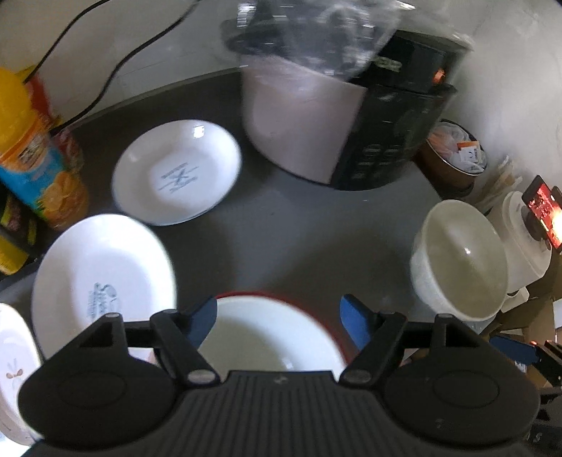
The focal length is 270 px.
**How far would I have to move to get from the large white plate seen at (100, 272) to the red-rimmed bowl seen at (268, 340) in a straight line?**
218 millimeters.

**what is the distance from camera to the small white plate seen at (179, 172) minus the distance to the surface at (147, 233)**
80 millimeters.

**Less than 450 millimeters between the lens and the red-rimmed bowl seen at (268, 340)? True or false?**
True.

**Distance of the surface at (156, 45) relative to the small white plate seen at (179, 172)?**
212 millimeters.

